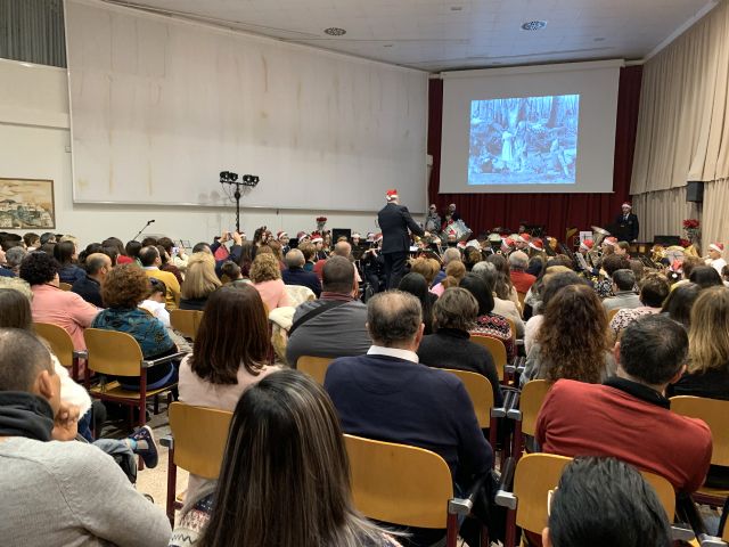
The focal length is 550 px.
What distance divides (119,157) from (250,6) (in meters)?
3.73

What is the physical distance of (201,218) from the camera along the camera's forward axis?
1159 cm

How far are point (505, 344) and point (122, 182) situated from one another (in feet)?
29.6

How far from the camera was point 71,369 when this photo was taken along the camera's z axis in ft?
11.9

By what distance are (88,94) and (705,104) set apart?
11234 mm

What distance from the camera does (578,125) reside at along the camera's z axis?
13438mm

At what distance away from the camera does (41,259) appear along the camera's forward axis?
3625 mm

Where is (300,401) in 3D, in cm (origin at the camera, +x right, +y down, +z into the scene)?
(-10, 21, 90)

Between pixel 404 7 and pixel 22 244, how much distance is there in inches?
297

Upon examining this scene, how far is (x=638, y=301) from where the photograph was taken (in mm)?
4133

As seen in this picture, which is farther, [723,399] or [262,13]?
[262,13]

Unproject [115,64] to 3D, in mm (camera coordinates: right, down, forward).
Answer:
(-4600, -3863, 10242)

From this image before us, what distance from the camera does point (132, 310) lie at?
3521 mm

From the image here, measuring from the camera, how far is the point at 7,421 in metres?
1.22

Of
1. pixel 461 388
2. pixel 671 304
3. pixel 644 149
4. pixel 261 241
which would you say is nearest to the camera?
pixel 461 388

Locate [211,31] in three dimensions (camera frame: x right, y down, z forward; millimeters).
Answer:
(-3149, -4975, 11391)

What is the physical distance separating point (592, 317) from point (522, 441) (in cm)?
77

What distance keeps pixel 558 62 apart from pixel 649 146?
304cm

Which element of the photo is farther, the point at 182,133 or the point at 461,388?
the point at 182,133

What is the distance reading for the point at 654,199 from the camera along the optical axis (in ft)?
42.3

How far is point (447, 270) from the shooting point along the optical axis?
5180mm

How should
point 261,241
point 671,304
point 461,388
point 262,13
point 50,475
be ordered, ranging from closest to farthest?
point 50,475, point 461,388, point 671,304, point 261,241, point 262,13

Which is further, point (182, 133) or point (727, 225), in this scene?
point (182, 133)
